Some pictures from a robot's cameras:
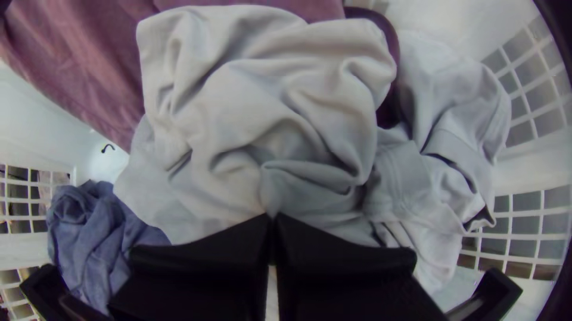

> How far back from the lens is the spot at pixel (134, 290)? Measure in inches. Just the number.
1.3
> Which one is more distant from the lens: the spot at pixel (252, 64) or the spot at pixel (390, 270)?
spot at pixel (252, 64)
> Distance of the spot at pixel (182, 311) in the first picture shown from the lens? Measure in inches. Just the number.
1.2
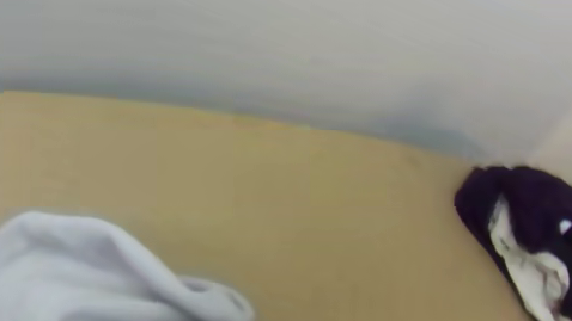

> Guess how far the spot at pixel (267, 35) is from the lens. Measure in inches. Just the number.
21.6
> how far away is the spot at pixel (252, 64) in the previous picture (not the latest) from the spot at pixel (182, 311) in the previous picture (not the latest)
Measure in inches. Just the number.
3.7
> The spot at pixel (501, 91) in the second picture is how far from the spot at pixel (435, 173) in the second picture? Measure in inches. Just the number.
10.5
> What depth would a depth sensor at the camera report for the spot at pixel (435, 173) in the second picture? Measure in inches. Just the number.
28.6
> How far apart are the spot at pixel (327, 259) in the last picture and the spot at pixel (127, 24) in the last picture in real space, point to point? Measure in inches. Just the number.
14.7
